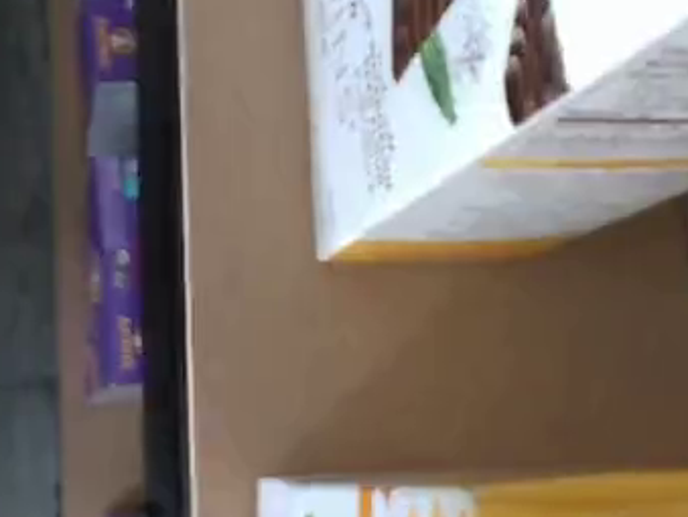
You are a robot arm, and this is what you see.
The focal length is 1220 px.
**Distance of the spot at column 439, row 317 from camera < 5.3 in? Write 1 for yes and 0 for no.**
0

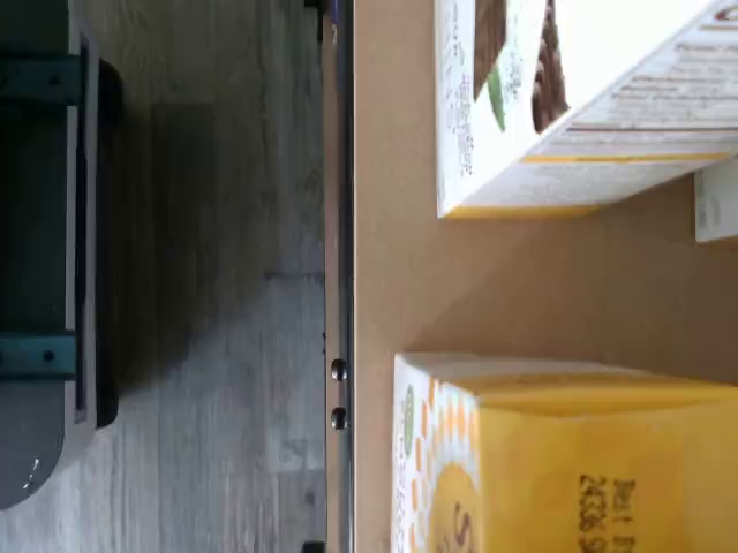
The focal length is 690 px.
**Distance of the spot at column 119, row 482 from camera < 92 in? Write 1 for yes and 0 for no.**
1

